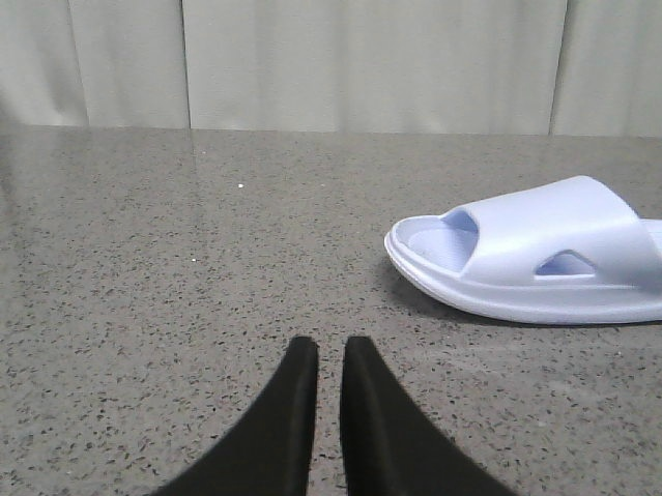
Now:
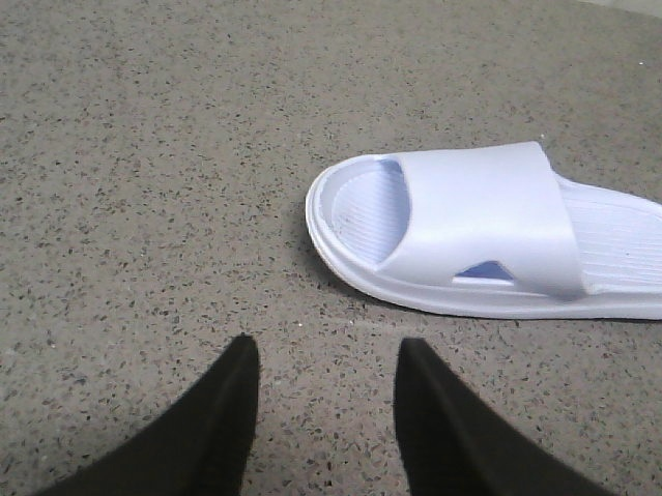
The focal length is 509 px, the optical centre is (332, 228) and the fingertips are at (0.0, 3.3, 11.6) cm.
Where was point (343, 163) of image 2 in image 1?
[411, 217]
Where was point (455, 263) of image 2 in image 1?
[532, 255]
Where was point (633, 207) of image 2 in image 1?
out of view
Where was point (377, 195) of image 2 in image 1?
[446, 243]
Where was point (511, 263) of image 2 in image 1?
[585, 249]
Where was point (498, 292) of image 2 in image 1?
[583, 287]
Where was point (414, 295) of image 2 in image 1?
[502, 300]
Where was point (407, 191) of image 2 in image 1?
[473, 225]
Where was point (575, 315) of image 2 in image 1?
out of view
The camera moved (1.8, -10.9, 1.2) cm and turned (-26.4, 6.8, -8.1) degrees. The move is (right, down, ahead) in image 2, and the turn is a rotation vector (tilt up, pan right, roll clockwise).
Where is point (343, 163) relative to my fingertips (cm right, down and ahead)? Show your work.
Same point in image 1: (411, 217)
Lens distortion: small
Corrected for the turn = (411, 217) rotated by (26.4, -6.8, 8.1) degrees = (374, -27)
Shift in y = -27 - 163 = -190 px
Pixels from centre = -27 - 228 = -255 px
Depth = (focal length * move down - pixels from centre * move ahead) / shift = (509 * (-10.9) - (-255) * 1.2) / (-190) = (-5548.1 - (-306)) / (-190) = -5242.1 / (-190) = 27.6 cm
Right of the camera = (x - centre x) * depth / focal length = (343 - 332) * 27.6 / 509 = 0.6 cm
Down from the camera = (y - centre y) * depth / focal length = (163 - 228) * 27.6 / 509 = -3.5 cm
From the fingertips = (right, down, depth) - fingertips = (0.6, -3.5, 27.6) - (0.0, 3.3, 11.6) = (0.6, -6.8, 16.0) cm
Would closing now pinch that exact spot? no
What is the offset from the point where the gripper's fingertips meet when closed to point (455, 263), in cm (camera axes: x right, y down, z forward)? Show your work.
Same point in image 1: (532, 255)
Lens distortion: small
Corrected for the turn = (532, 255) rotated by (26.4, -6.8, 8.1) degrees = (487, 39)
Shift in y = 39 - 263 = -224 px
Pixels from centre = 39 - 228 = -189 px
Depth = (focal length * move down - pixels from centre * move ahead) / shift = (509 * (-10.9) - (-189) * 1.2) / (-224) = (-5548.1 - (-226.8)) / (-224) = -5321.3 / (-224) = 23.8 cm
Right of the camera = (x - centre x) * depth / focal length = (455 - 332) * 23.8 / 509 = 5.8 cm
Down from the camera = (y - centre y) * depth / focal length = (263 - 228) * 23.8 / 509 = 1.6 cm
From the fingertips = (right, down, depth) - fingertips = (5.8, 1.6, 23.8) - (0.0, 3.3, 11.6) = (5.8, -1.7, 12.2) cm
Would closing now pinch that exact spot? no
